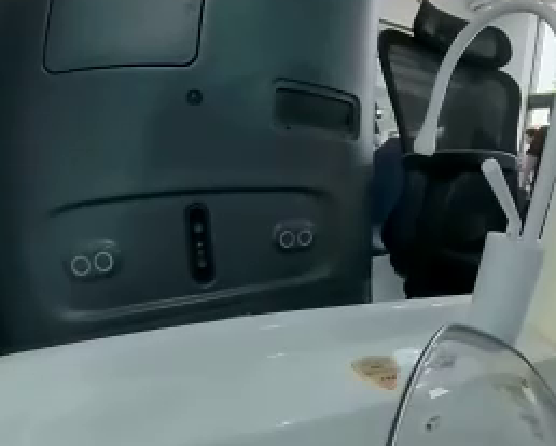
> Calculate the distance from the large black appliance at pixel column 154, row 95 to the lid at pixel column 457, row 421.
about 0.42 meters
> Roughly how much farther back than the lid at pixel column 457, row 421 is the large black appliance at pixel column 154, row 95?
about 0.17 meters
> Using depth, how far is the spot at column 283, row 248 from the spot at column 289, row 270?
about 0.03 meters
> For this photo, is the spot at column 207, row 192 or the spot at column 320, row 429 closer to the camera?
the spot at column 320, row 429
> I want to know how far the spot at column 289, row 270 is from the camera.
about 0.44 meters
